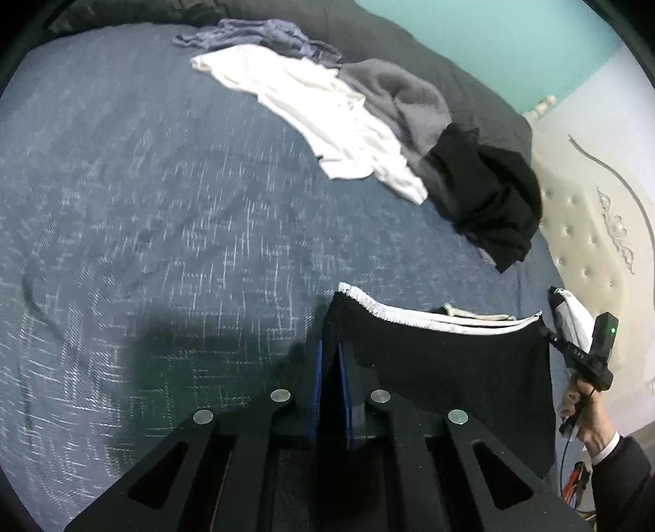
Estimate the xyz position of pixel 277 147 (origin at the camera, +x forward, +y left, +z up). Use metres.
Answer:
(0.200, 0.046, 0.115)

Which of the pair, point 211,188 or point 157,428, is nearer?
point 157,428

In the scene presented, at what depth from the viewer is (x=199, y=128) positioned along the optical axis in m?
0.17

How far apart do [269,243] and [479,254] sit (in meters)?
0.35

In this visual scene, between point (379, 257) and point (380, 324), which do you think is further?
point (379, 257)

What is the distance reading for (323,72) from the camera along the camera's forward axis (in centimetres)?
28.4

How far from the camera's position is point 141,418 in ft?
0.25

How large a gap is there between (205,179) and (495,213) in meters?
0.34

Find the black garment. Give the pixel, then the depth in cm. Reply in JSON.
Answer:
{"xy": [450, 364], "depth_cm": 18.6}

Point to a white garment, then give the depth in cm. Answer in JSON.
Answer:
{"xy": [327, 118], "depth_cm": 25.0}

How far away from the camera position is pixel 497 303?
328 millimetres

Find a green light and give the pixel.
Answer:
[613,330]

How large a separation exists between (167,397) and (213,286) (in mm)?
64

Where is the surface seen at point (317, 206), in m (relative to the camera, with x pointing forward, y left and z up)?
(0.196, 0.009, 0.056)

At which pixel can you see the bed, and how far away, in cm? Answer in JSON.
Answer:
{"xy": [143, 245], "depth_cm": 11.1}

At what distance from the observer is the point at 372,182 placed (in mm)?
262

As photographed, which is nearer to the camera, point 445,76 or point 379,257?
point 379,257

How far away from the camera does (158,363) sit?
0.09 m

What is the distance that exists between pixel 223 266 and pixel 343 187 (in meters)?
0.14

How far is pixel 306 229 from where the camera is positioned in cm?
17.8

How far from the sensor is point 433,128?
31.1 cm

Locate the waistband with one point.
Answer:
[392,312]

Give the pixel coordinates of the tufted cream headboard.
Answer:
(594, 205)
